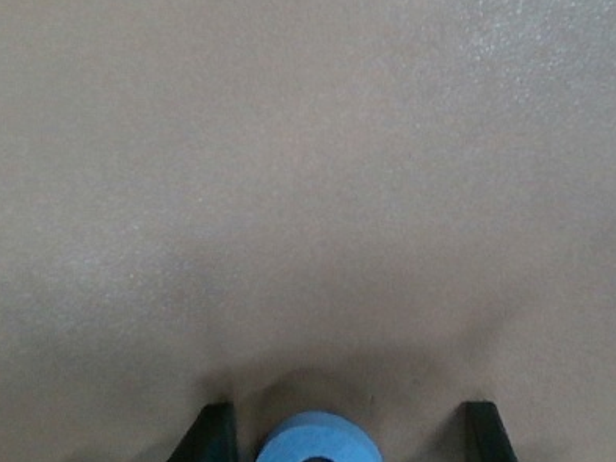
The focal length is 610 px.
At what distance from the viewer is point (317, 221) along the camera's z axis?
15.2 cm

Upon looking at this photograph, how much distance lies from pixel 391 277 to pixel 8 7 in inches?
4.59

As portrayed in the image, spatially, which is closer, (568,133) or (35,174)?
(568,133)

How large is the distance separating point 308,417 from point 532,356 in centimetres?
5.8

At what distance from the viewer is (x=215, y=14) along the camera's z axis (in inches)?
5.94

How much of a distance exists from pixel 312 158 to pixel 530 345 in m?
0.07

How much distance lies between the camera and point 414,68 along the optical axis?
0.475ft

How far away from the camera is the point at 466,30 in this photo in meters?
0.14

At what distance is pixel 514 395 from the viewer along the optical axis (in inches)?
5.86

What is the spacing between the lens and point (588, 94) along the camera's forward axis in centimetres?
13.9

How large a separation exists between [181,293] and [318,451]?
5.2 centimetres

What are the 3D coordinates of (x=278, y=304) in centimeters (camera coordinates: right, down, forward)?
(-0.7, 1.8, 15.6)

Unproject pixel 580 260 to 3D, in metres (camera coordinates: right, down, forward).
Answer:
(0.067, 0.007, 0.143)

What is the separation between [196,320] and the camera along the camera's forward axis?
6.28 inches

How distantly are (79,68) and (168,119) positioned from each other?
0.03 m

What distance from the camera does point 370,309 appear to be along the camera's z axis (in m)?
0.15

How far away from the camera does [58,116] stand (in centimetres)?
15.9

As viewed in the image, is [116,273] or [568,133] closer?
[568,133]

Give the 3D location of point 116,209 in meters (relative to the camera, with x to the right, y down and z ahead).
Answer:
(-0.048, -0.006, 0.160)

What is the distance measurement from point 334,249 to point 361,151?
25 millimetres
